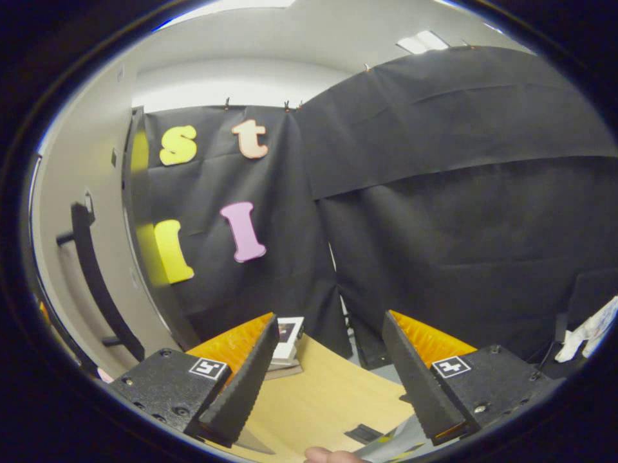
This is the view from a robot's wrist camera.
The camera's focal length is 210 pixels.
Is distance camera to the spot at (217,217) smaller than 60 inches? yes
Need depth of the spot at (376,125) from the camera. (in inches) 32.5
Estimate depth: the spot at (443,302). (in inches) 30.8
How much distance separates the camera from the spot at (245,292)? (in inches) 33.7
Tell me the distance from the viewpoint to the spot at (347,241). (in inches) 41.6
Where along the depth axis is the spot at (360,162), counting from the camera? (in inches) 36.3
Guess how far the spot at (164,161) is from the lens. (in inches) 29.1
